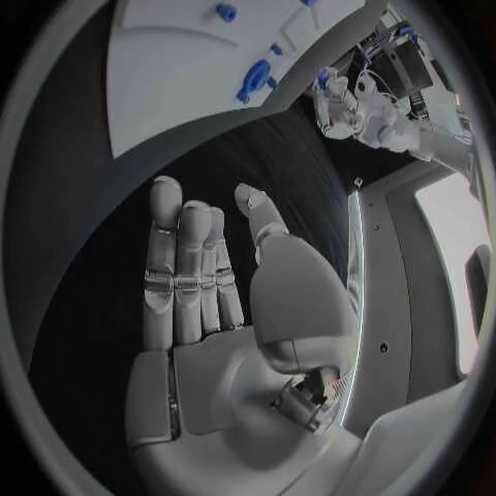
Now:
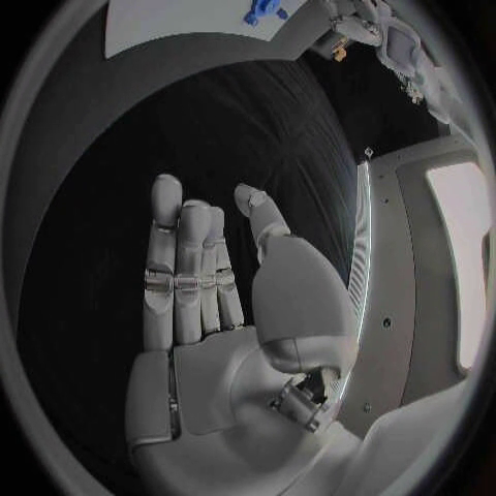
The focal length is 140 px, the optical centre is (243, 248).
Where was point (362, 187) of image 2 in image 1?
[353, 217]
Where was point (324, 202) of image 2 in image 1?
[316, 239]
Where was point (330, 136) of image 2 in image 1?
[320, 173]
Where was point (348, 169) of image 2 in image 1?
[339, 203]
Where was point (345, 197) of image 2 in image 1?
[337, 231]
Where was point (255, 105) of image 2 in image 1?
[249, 152]
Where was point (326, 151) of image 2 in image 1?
[317, 188]
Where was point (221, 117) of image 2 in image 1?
[217, 166]
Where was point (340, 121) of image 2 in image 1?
[330, 155]
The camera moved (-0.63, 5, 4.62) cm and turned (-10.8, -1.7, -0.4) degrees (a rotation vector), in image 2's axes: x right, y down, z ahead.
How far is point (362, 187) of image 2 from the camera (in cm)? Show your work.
In image 1: (353, 217)
Lens distortion: too large to triangulate
Estimated depth ≈ 186.0 cm
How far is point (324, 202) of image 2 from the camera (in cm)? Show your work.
In image 1: (316, 239)
Lens distortion: too large to triangulate
Estimated depth ≈ 115.9 cm
